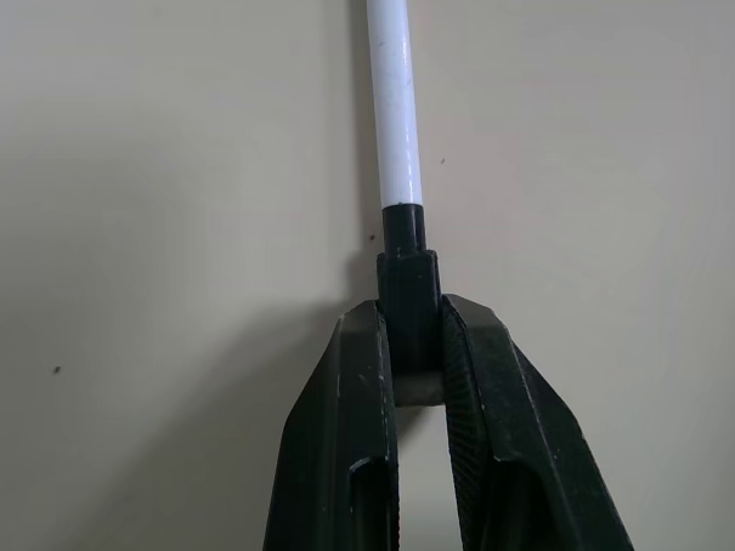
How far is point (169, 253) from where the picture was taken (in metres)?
0.097

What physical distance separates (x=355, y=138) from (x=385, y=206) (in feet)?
0.056

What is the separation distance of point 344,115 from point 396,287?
40mm

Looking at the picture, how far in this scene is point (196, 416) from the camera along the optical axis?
94mm

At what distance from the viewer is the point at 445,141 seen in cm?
10.3

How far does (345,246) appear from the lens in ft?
0.345

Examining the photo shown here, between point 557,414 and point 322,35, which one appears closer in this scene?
point 557,414

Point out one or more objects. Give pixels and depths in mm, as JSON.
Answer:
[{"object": "white pen", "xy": [394, 92], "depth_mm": 104}]

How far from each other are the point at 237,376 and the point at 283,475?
3.8 centimetres

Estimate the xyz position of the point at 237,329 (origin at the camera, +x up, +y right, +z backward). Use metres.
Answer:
(-0.011, -0.026, -0.098)

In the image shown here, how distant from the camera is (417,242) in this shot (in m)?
0.098

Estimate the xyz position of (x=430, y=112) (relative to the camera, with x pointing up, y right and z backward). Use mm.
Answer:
(35, 14, -104)

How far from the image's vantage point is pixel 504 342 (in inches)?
3.00

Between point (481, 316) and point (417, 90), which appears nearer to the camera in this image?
point (481, 316)

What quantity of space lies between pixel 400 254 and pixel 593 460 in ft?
0.165

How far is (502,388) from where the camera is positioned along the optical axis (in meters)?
0.066

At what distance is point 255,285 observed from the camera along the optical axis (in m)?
0.100
